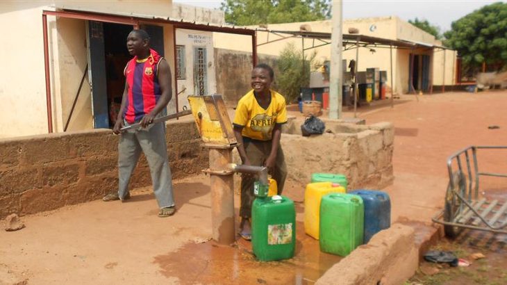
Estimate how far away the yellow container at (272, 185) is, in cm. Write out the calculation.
Opposite edges: (272, 178), (272, 196)
Actual size ~ 15.4 cm
Size in the image = 196 - 178 = 18 px
Focal length ~ 490 px
Distance = focal length * actual size / size in the image = 490 * 15.4 / 18 = 419.2 cm
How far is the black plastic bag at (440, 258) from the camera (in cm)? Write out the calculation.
Opposite edges: (424, 254), (458, 260)
Actual size ~ 30.7 cm
Size in the image = sqrt((458 - 424)**2 + (260 - 254)**2) = 35 px
Distance = focal length * actual size / size in the image = 490 * 30.7 / 35 = 429.8 cm
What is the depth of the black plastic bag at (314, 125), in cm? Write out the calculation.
Opposite edges: (300, 126), (325, 126)
Actual size ~ 28.7 cm
Size in the image = 325 - 300 = 25 px
Distance = focal length * actual size / size in the image = 490 * 28.7 / 25 = 562.5 cm
